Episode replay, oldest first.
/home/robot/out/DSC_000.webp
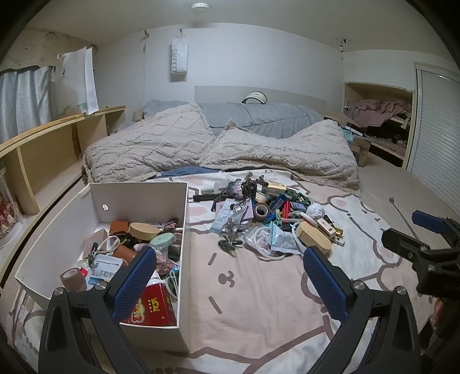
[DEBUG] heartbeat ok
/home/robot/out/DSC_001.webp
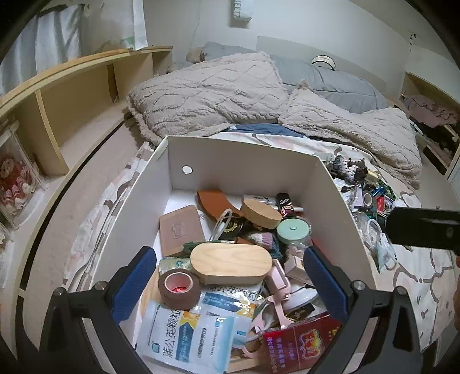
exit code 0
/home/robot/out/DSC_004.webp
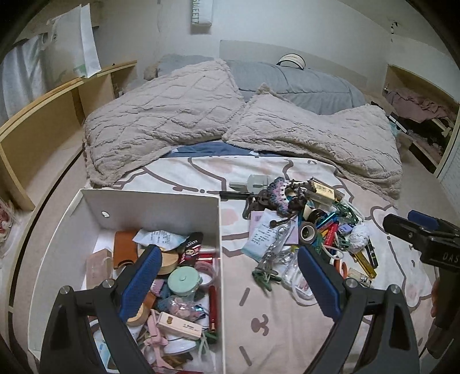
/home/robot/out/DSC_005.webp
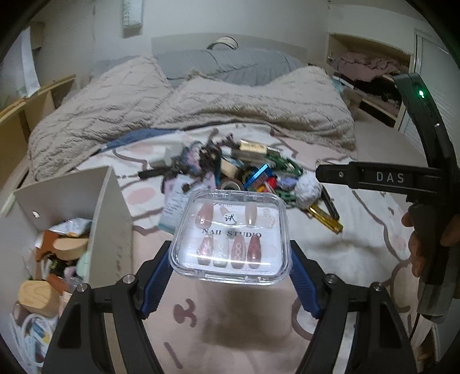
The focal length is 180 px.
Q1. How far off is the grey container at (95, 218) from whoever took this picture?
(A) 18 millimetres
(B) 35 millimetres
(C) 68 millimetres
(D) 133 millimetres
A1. D

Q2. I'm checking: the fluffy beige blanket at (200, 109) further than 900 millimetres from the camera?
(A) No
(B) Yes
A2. A

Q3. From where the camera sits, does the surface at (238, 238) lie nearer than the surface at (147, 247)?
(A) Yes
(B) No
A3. A

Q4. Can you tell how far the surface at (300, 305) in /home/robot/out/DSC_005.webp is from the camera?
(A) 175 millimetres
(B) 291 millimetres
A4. A

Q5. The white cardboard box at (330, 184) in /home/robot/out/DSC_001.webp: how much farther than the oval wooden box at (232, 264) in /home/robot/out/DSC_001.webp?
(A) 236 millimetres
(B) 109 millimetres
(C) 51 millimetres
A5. C

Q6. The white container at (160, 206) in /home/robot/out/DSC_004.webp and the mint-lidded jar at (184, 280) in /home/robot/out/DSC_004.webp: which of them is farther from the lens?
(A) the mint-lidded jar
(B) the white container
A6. B

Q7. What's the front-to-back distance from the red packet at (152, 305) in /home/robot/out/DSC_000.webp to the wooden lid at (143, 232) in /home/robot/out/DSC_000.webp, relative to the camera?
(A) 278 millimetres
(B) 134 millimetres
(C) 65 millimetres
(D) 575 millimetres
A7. B

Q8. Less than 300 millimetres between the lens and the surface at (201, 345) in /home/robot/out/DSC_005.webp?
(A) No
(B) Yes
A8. B

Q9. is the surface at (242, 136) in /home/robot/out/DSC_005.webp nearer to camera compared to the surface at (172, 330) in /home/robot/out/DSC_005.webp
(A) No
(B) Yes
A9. A

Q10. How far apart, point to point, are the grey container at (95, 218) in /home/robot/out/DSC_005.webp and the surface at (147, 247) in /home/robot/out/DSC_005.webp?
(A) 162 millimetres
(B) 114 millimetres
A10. B

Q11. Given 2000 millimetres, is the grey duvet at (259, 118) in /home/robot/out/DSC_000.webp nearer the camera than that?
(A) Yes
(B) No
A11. A

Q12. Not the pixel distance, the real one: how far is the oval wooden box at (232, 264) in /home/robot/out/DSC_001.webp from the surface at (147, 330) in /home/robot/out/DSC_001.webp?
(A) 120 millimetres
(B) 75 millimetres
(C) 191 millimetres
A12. A

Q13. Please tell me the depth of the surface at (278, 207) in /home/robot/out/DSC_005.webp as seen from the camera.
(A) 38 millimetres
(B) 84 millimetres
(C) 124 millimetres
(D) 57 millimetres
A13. C

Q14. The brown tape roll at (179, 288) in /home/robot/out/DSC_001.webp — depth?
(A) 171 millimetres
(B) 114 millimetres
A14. A

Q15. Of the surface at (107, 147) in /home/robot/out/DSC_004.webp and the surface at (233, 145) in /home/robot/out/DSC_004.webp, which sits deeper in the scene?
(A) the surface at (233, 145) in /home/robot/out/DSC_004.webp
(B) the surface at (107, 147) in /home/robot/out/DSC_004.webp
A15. A

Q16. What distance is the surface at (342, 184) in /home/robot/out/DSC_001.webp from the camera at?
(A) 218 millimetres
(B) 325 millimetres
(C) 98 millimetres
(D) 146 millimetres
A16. B

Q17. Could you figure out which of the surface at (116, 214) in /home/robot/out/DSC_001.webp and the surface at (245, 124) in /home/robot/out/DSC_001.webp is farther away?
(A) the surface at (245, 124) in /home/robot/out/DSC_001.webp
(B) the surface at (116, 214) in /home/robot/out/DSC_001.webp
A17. A

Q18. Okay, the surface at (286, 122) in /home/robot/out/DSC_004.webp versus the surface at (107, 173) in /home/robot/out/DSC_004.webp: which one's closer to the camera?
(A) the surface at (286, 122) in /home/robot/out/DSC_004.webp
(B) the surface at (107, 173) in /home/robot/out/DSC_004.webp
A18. B

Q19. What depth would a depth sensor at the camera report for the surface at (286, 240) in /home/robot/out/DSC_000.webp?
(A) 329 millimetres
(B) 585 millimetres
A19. A

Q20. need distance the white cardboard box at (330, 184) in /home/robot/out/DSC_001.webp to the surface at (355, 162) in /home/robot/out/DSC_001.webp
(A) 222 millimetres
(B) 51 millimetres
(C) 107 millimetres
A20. A

